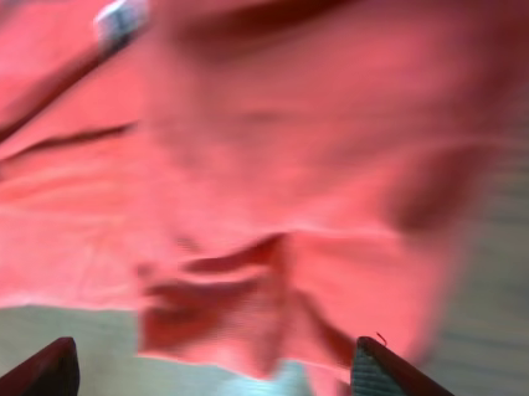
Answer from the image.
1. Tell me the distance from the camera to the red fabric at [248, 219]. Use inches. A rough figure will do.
Approx. 7 inches
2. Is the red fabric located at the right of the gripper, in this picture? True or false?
True
